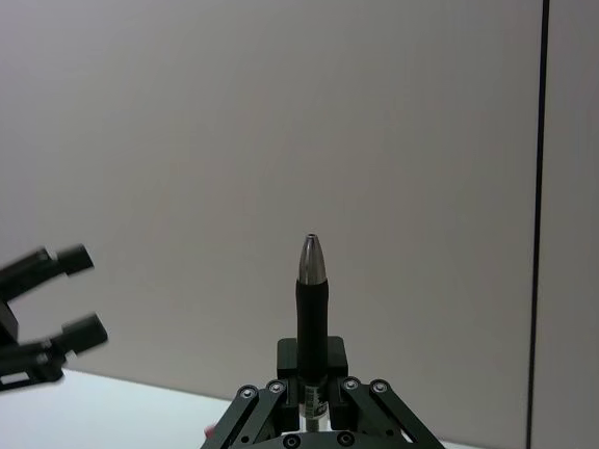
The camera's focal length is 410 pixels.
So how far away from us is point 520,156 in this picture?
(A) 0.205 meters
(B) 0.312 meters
(B)
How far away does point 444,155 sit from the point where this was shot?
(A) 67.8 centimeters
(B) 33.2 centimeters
(B)
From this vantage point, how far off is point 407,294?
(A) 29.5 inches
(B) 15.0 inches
(B)
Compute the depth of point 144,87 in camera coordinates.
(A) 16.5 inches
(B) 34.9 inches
(A)
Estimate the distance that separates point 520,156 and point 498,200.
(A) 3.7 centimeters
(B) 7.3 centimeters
(A)
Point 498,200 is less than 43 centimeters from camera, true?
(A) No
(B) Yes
(B)
